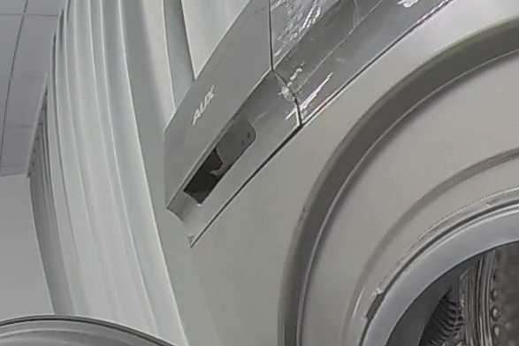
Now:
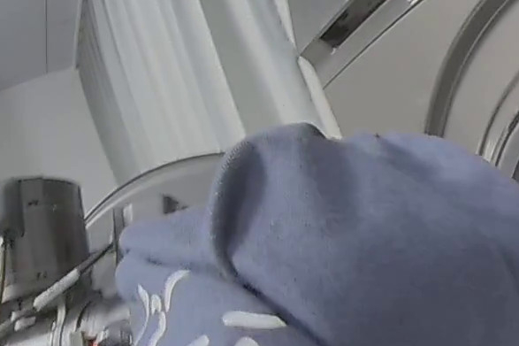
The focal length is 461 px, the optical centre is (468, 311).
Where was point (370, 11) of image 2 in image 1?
[232, 161]
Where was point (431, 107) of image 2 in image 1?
[287, 280]
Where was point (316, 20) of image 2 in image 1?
[182, 169]
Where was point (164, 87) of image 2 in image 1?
[98, 212]
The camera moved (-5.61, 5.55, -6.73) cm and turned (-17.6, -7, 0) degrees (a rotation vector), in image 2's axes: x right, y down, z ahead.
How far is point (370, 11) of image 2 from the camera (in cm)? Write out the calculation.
Match in image 1: (232, 161)
Lens distortion: too large to triangulate
Depth ≈ 35.6 cm
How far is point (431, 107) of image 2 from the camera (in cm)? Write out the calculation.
Match in image 1: (287, 280)
Lens distortion: too large to triangulate
Depth ≈ 36.6 cm
